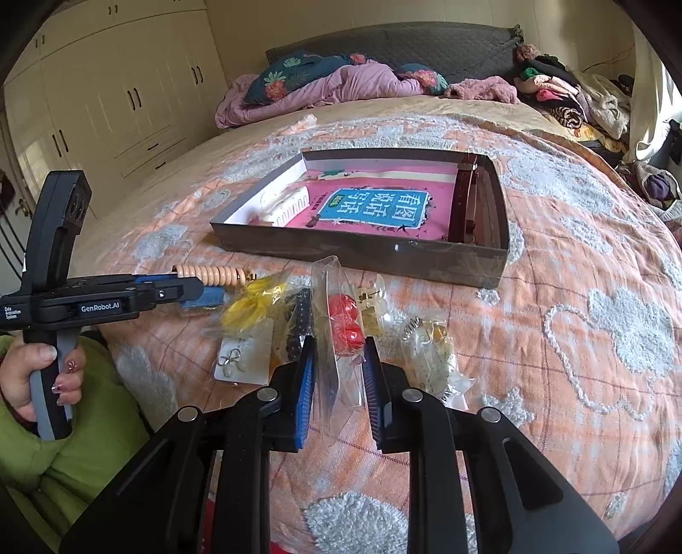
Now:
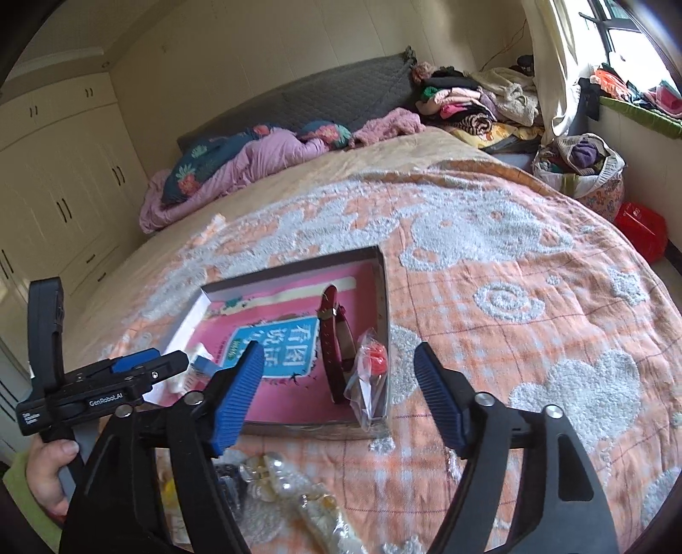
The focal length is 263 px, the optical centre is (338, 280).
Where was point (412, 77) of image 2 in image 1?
[516, 54]
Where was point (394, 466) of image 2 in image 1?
[497, 317]
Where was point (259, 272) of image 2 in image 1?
[368, 149]
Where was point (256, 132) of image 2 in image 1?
[353, 59]
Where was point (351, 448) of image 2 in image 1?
[458, 292]
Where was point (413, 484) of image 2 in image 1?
[516, 334]
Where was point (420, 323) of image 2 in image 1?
[519, 219]
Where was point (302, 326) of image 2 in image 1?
[412, 195]
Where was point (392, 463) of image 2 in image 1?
[496, 314]
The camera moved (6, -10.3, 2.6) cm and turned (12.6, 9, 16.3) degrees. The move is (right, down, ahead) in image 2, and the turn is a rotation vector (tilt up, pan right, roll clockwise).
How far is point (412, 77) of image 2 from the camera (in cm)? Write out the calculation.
Match in image 1: (516, 54)
Lens distortion: too large to triangulate
Depth by eye: about 144.5 cm
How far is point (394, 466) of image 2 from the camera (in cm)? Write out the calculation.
Match in image 1: (497, 317)
Lens distortion: too large to triangulate
Depth by eye: about 15.4 cm
